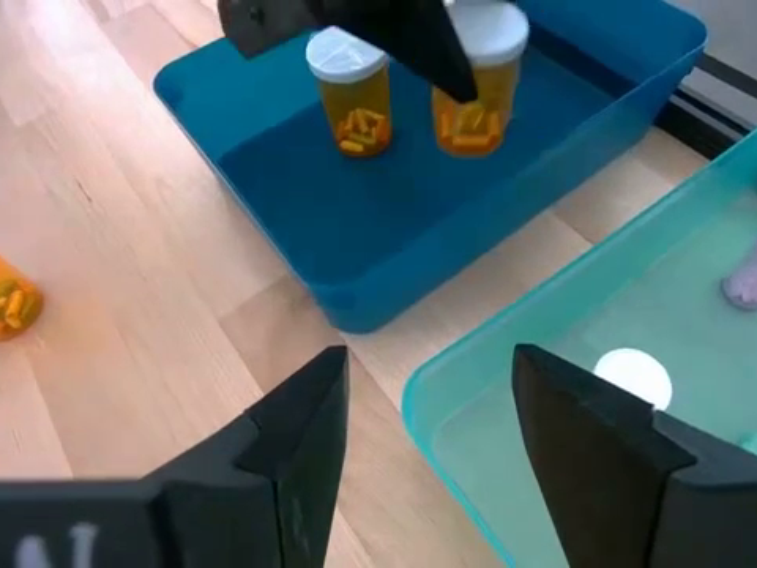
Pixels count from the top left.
left or right to line up w/ the blue tray at (377, 223)? Format: JSON
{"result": "left"}
How far ahead along the tool axis is the teal tray at (753, 363) from the TCP in cm? Format: JSON
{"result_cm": 11.9}
In order to align with the teal tray at (753, 363), should the arm translate left or right? Format: JSON
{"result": "right"}
